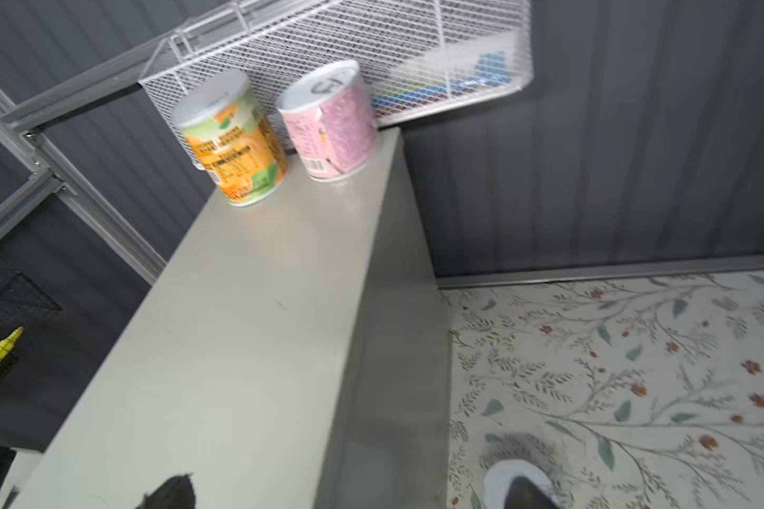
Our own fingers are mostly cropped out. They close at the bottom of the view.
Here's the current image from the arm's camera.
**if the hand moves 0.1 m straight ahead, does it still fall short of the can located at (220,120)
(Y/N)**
Y

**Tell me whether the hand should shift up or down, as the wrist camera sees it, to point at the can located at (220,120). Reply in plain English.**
Aiming the end effector at the can located at (220,120) requires, in the camera image, a move up.

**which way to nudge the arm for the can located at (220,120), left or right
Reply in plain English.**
The side of the gripper that the can located at (220,120) is on is the left.

